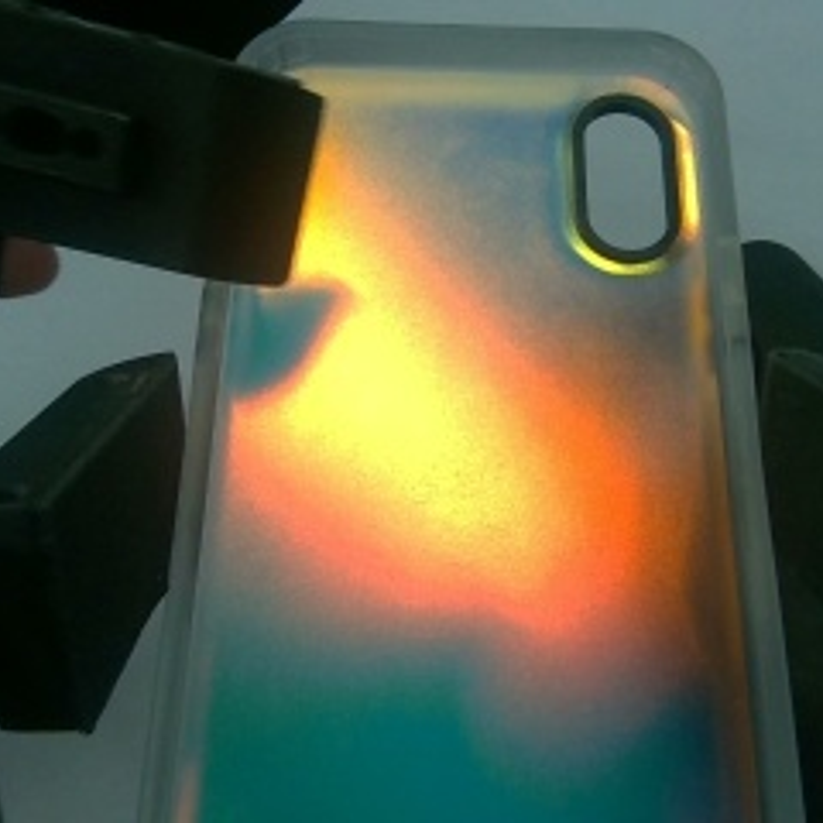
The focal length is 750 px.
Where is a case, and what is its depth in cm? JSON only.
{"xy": [474, 625], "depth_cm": 7.8}
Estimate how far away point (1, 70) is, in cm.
7.3
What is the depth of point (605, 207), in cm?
23.5
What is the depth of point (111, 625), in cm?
7.7
